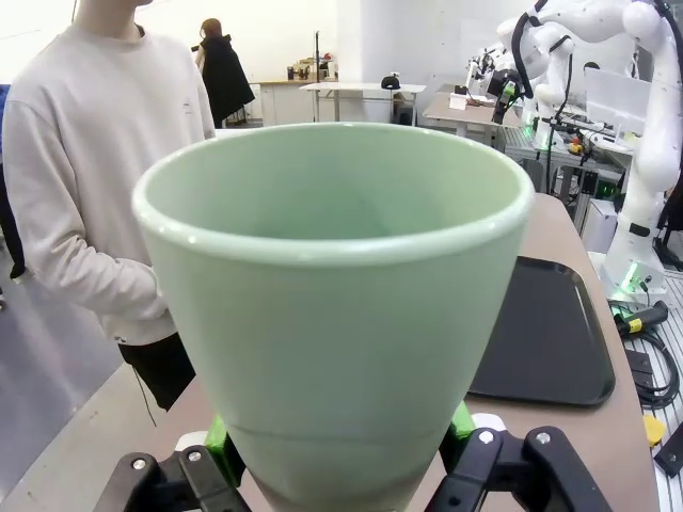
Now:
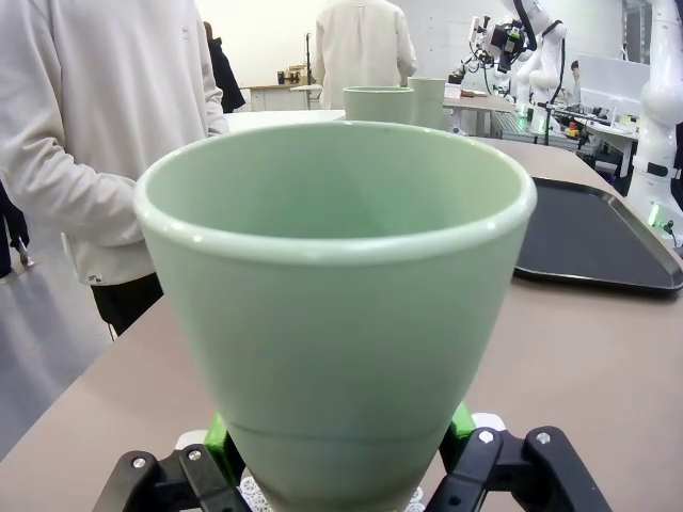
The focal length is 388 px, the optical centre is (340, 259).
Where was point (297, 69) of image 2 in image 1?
[306, 63]
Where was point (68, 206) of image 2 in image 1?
[96, 295]
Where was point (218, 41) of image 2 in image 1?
[227, 37]
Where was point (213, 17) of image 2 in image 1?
[224, 10]
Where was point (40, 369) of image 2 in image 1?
[57, 372]
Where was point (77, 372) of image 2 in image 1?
[93, 376]
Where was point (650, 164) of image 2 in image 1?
[633, 224]
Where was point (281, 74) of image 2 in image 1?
[290, 69]
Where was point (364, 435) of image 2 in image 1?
on the gripper
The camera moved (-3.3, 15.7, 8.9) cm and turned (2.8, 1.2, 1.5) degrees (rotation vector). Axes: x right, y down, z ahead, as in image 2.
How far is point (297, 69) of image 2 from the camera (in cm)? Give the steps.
Match in image 1: (306, 63)
Lens distortion: too large to triangulate
Depth by eye ≈ 405.6 cm
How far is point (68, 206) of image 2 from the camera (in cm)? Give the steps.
Match in image 1: (96, 295)
Lens distortion: too large to triangulate
Depth by eye ≈ 40.7 cm
